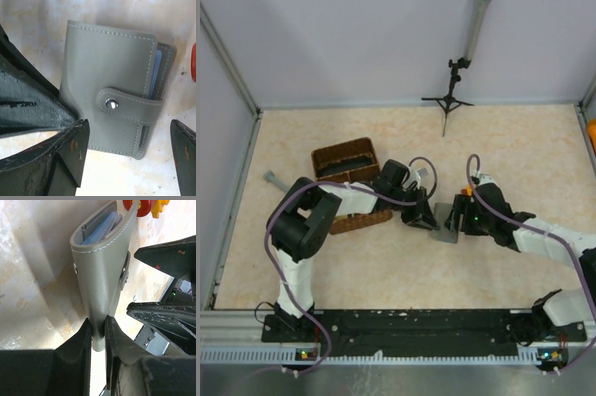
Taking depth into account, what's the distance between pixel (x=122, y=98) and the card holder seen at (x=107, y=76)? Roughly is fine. 20 millimeters
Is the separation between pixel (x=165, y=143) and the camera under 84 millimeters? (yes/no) no
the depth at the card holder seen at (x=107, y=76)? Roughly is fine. 146 millimeters
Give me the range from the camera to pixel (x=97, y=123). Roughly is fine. 163 millimeters
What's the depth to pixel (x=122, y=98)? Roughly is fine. 143 millimeters
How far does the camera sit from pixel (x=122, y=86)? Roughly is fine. 144 millimeters
